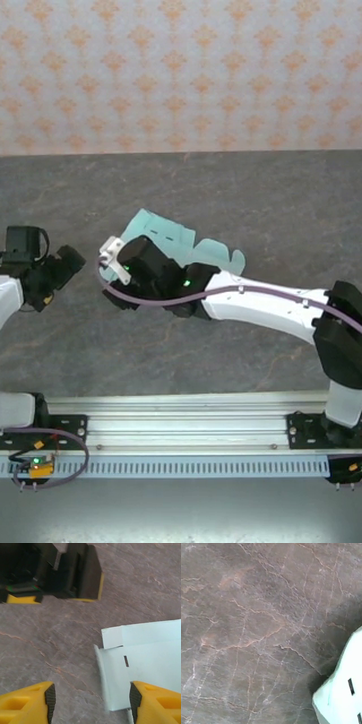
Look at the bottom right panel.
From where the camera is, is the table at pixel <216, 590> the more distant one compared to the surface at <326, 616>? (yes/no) No.
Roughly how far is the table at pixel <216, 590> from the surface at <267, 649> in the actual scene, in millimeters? 57 millimeters
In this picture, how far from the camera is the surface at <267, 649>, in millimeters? 172 millimeters, roughly.
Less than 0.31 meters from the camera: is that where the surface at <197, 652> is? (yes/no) Yes.
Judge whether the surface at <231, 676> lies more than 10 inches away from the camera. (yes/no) No.
